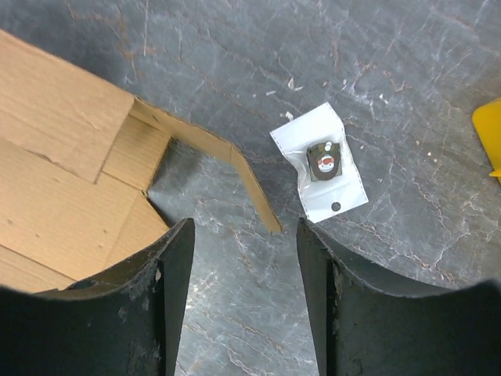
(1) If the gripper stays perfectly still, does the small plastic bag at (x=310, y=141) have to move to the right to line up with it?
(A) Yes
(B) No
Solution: B
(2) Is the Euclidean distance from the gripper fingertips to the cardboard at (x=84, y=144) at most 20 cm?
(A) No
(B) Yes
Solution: B
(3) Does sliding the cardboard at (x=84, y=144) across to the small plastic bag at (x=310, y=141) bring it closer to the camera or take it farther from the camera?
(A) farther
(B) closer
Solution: A
